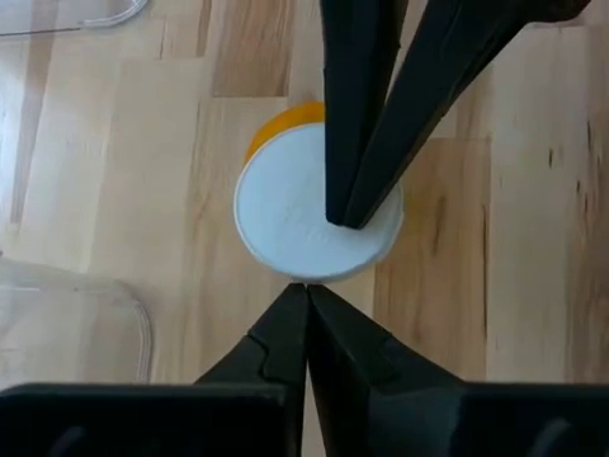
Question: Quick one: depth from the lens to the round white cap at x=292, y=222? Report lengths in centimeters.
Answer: 9.7 centimeters

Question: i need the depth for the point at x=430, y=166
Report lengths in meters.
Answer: 0.184 meters

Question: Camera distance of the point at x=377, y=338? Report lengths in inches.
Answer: 2.9 inches

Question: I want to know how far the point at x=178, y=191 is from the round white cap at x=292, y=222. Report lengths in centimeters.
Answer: 11.8 centimeters

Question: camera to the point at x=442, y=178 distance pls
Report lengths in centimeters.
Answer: 18.2 centimeters

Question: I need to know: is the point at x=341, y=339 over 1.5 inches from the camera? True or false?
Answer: True

